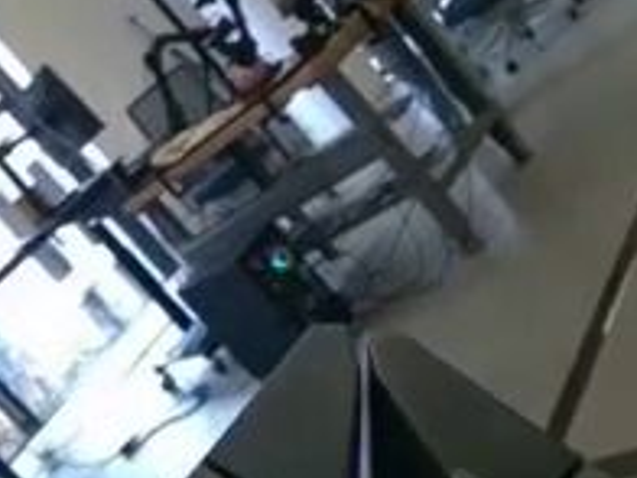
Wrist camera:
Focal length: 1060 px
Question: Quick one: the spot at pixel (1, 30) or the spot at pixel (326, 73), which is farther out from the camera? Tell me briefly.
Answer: My answer is the spot at pixel (1, 30).

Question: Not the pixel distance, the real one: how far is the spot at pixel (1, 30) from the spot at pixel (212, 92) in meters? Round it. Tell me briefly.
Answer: About 1.1 meters apart.

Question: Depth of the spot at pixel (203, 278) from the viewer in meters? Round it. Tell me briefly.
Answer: Depth: 4.0 meters.

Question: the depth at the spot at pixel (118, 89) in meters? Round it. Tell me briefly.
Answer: Roughly 4.8 meters.

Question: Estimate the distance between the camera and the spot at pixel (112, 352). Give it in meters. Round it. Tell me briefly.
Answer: Somewhere near 4.8 meters.

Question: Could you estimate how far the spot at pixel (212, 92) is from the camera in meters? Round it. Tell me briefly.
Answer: About 4.3 meters from the camera.

